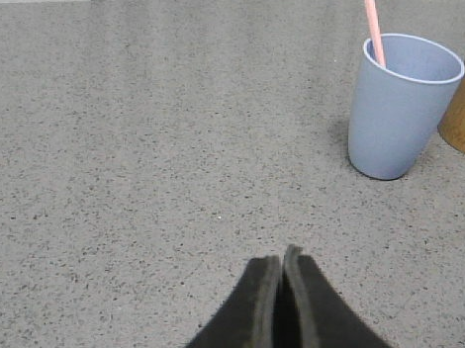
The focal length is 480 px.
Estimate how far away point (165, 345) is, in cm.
28.0
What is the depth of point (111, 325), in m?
0.285
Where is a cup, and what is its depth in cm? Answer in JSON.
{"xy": [401, 98], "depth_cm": 35.5}
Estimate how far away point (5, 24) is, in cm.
53.9
